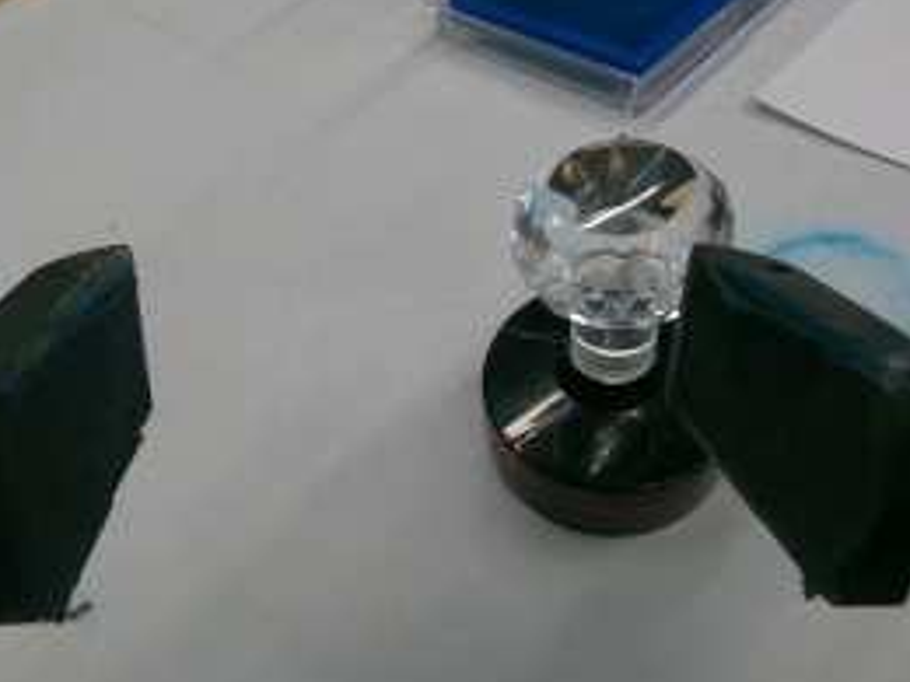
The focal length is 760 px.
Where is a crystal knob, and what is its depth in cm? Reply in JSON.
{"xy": [614, 211], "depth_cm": 12.3}
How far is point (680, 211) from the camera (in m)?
0.12
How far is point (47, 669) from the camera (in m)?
0.16
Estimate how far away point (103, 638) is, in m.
0.17
